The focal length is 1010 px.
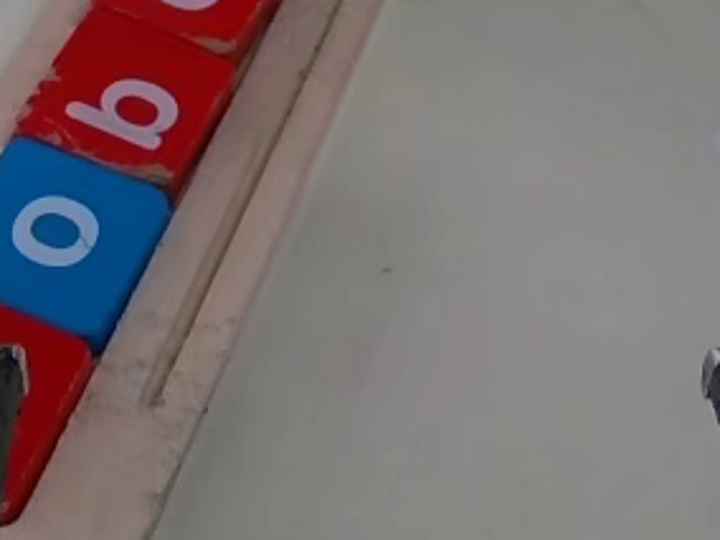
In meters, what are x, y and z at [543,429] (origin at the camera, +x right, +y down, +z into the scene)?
(0.031, 0.027, 0.171)

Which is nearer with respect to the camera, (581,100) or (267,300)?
(267,300)

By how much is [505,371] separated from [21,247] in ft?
0.278

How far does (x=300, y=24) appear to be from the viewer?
20.4cm

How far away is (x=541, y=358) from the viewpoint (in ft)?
0.582

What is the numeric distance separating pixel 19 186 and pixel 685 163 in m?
0.127

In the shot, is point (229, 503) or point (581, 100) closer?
point (229, 503)

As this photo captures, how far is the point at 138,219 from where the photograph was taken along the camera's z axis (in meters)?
0.169

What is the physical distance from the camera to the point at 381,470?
163 mm

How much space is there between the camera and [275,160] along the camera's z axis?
186 mm

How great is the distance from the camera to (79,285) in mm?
161

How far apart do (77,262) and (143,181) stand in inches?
0.78

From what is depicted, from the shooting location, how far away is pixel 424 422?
168 mm

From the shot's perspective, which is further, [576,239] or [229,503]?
[576,239]

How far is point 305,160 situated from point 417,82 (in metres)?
0.032

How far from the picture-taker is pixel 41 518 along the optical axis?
146 millimetres

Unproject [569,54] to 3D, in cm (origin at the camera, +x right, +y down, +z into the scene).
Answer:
(4.3, -4.5, 21.4)

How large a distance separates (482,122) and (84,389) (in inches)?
3.72

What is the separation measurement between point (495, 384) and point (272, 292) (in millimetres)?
42

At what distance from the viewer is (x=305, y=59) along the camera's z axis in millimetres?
199

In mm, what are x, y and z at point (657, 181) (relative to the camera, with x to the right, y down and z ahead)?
(58, -17, 201)
